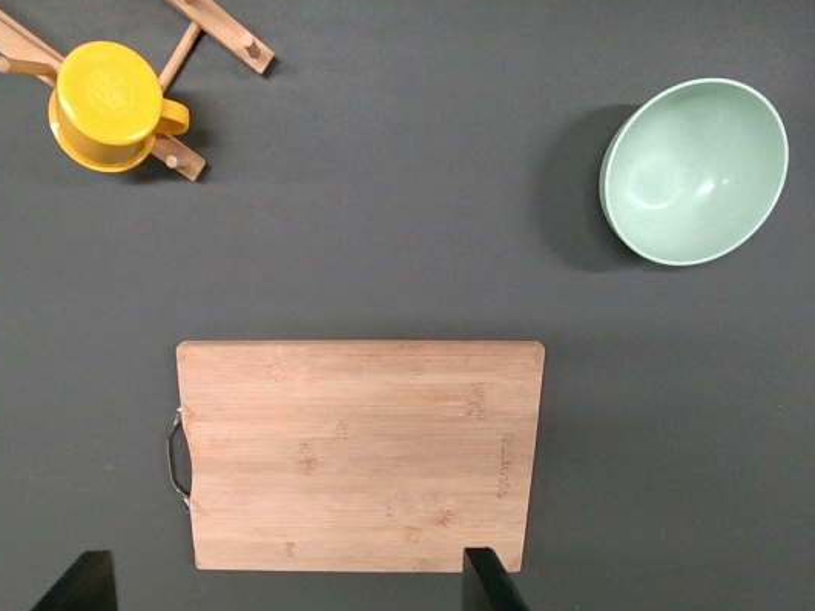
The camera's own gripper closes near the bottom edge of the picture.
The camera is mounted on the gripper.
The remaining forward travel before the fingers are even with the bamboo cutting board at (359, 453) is 39.6 cm.
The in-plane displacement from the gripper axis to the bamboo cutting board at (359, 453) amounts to 3.9 cm right and 5.9 cm down.
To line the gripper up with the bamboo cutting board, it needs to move 3.9 cm right.
